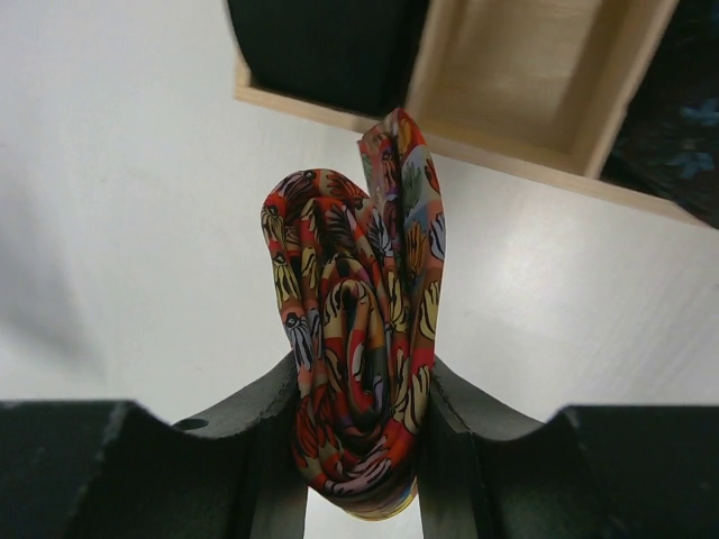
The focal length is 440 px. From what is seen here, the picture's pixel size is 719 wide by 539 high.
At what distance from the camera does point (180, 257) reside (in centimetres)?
33.8

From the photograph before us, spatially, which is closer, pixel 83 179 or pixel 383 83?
pixel 383 83

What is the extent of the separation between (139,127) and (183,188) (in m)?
0.05

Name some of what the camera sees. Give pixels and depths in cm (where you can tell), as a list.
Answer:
- rolled floral tie (354,282)
- black rolled tie (327,51)
- tray (528,101): 20.6 cm

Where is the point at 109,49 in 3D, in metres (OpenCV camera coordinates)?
(-0.168, -0.159, 0.271)

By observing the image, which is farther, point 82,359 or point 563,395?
point 82,359

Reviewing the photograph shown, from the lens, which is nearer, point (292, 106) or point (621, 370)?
point (292, 106)

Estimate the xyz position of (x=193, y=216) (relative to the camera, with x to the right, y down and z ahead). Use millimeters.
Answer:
(-127, -54, 317)

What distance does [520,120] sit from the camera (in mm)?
211

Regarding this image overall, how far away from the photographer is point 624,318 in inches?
10.69

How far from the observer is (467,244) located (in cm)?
27.5

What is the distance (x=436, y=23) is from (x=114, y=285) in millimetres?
345

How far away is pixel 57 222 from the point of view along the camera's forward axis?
0.35 metres

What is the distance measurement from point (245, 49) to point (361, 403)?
0.14 metres

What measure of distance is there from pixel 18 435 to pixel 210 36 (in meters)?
0.28

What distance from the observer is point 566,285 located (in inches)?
10.67

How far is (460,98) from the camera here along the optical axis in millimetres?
211

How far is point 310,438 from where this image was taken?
102 mm
